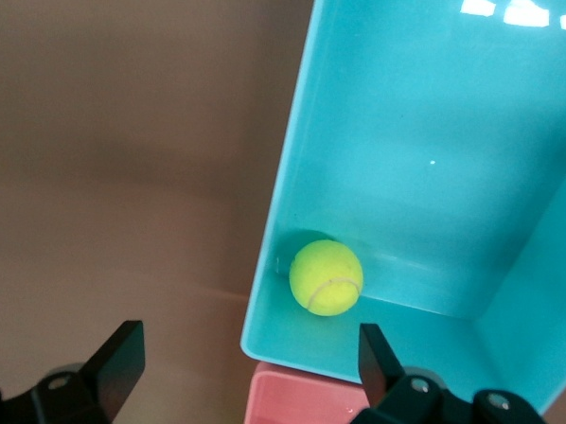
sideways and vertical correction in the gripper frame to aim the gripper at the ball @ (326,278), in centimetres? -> Move the gripper 5.1 centimeters right and 2.1 centimeters down.
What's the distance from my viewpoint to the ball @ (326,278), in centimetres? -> Roughly 29.9 centimeters.
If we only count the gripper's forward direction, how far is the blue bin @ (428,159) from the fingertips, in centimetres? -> The blue bin @ (428,159) is 15.0 centimeters ahead.
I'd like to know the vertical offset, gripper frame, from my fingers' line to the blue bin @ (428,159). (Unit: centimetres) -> You need 7.5 centimeters up.
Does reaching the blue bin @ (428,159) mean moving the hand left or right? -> Going by the photo, right.
